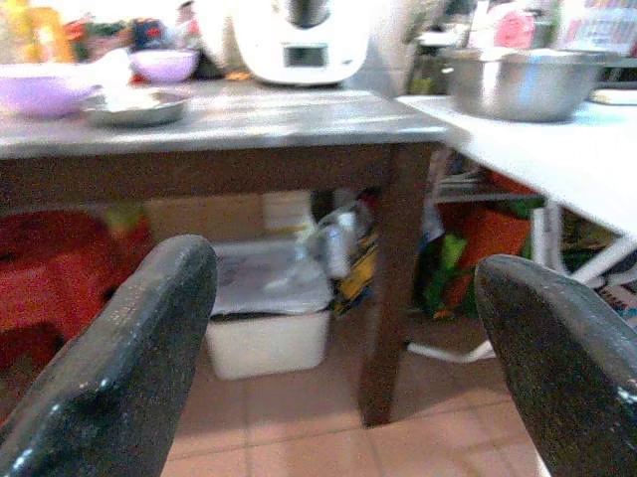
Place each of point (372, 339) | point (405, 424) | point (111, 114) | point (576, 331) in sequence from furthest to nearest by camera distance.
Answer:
point (405, 424) → point (372, 339) → point (111, 114) → point (576, 331)

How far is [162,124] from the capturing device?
58.1 cm

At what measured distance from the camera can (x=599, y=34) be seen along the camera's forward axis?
2.997 feet

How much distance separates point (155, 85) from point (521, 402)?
101.8 centimetres

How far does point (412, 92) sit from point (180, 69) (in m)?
0.628

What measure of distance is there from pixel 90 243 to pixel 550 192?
0.810 m

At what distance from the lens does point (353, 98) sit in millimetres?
795

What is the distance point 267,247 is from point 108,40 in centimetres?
61.9

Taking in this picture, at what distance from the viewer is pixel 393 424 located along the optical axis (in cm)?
96.4

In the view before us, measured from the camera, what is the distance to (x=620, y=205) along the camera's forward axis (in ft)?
1.221

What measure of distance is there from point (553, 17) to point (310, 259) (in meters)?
0.806

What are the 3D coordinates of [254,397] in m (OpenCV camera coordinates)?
(-0.172, 0.409, 1.033)

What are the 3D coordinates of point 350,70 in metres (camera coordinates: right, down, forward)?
(0.064, -0.369, 0.885)

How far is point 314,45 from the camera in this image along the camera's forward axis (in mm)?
889

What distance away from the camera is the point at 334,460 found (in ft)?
2.911

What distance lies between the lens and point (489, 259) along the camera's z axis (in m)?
0.101

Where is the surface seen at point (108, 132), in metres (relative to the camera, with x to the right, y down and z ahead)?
(-0.286, -0.142, 0.541)

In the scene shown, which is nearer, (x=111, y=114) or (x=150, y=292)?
(x=150, y=292)

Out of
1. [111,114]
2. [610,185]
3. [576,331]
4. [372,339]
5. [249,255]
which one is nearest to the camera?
[576,331]

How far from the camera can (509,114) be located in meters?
0.658

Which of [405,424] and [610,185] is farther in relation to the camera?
[405,424]

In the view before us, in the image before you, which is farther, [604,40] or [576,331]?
[604,40]

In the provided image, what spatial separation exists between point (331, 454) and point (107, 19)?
1.137m
